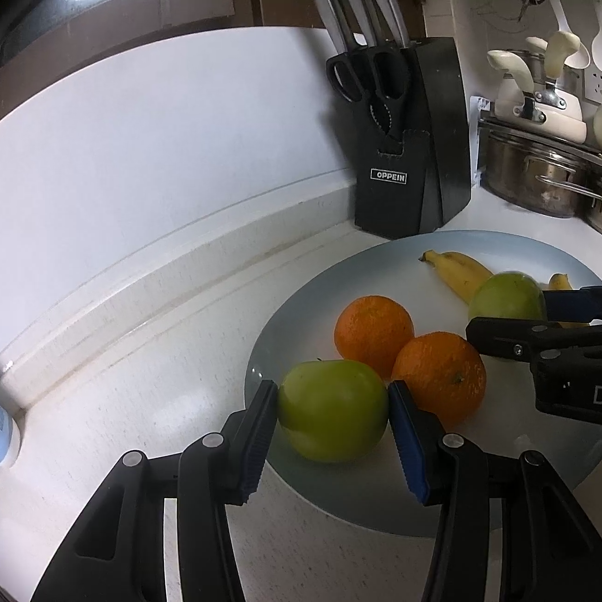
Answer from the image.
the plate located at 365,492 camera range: 0.11 meters.
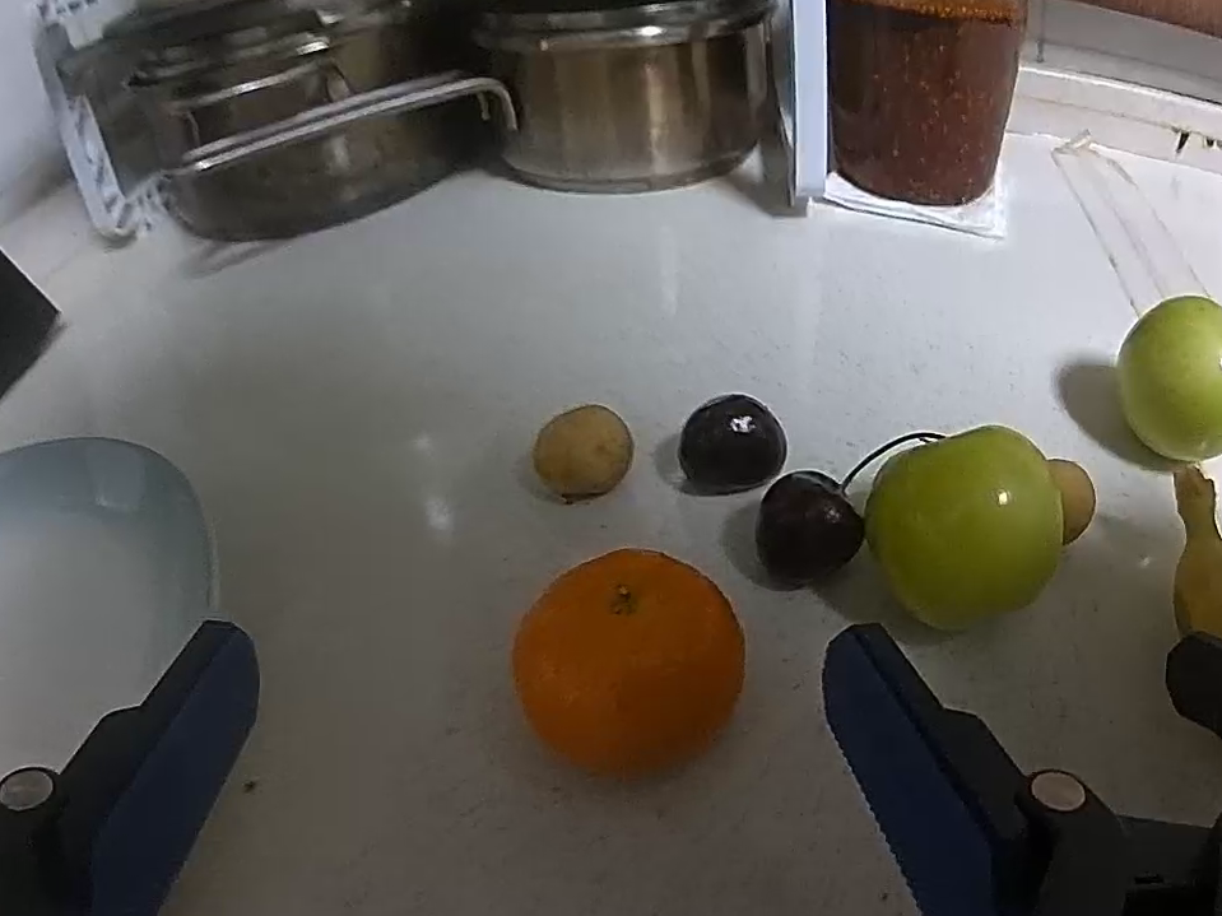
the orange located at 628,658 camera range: 0.14 meters.
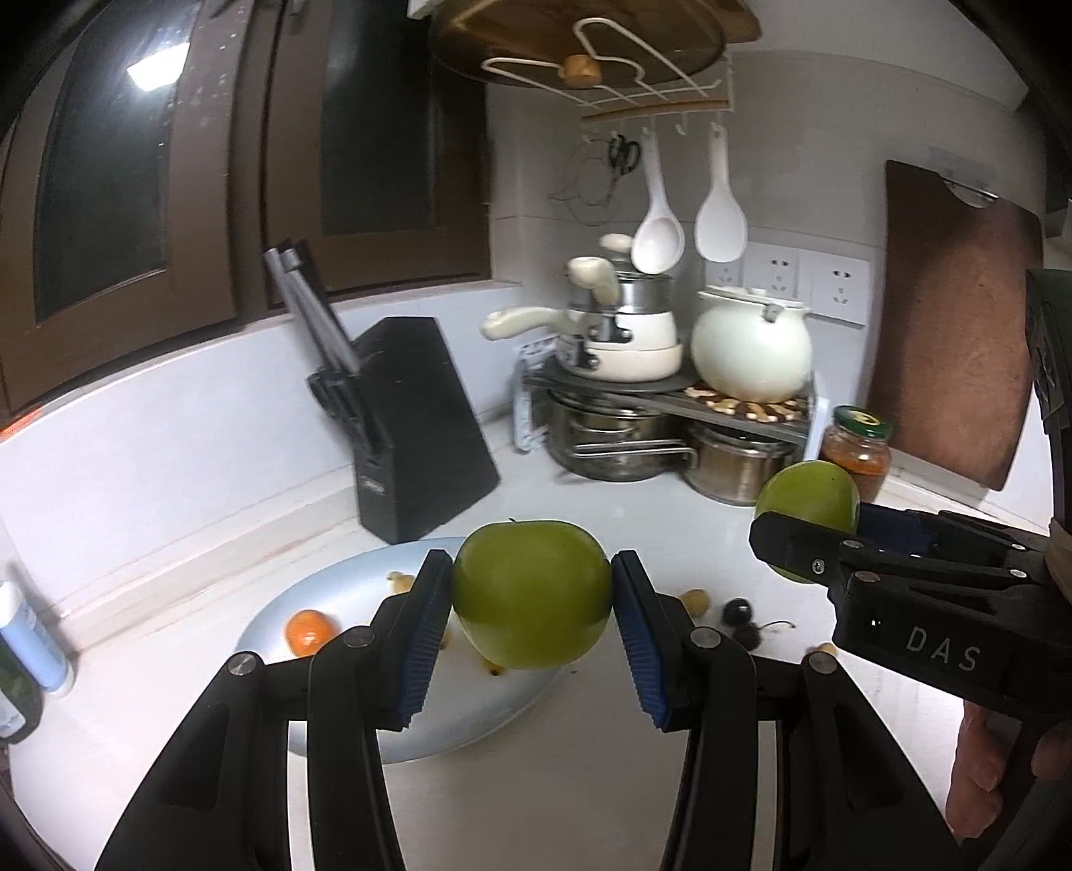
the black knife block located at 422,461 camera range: 0.41 meters.
